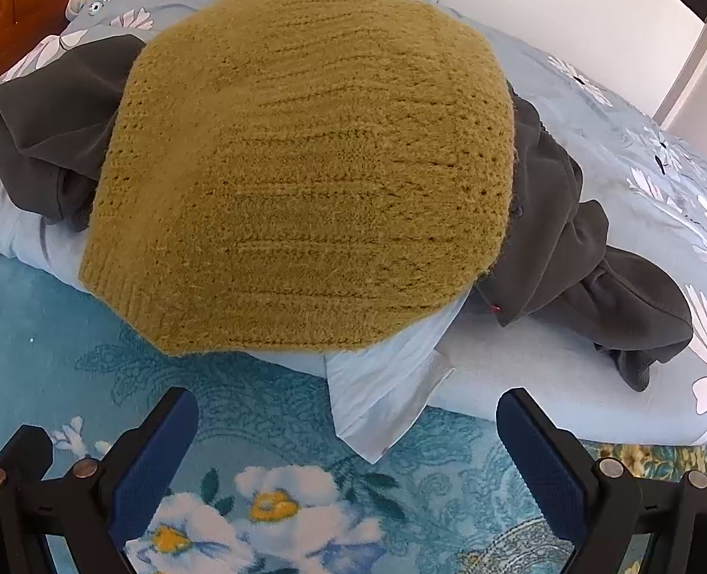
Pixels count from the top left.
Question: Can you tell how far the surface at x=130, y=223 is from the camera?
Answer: 178 millimetres

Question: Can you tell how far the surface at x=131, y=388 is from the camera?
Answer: 210 millimetres

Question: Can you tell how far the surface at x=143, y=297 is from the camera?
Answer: 175 millimetres

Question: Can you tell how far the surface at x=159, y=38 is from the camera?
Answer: 198 millimetres

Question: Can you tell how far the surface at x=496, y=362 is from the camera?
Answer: 215 millimetres

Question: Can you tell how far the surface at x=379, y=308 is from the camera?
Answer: 164 millimetres

